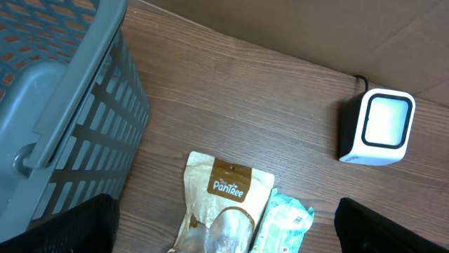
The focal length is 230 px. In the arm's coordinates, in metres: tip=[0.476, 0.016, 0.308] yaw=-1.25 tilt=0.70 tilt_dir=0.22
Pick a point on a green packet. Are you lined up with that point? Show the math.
Green packet: at (287, 220)
Going straight down, the gripper lands at: (209, 189)
Error right in the image ≈ 0.131 m
Error up in the image ≈ -0.049 m
Image right, in the arm's axes = (cos(yaw), sin(yaw)) = (cos(-1.25), sin(-1.25)) = (0.315, -0.949)
Image up, in the arm's axes = (-sin(yaw), cos(yaw)) = (0.949, 0.315)
Move = error right × image right + error up × image up = 0.131 × (0.315, -0.949) + (-0.049) × (0.949, 0.315) = (-0.005, -0.140) m
Goal = tip + move = (0.476, 0.016) + (-0.005, -0.140) = (0.471, -0.124) m
Length of the move = √((-0.005)² + (-0.140)²) = 0.140 m
Lined up (within 0.02 m)? 0.140 ≥ 0.02, so no
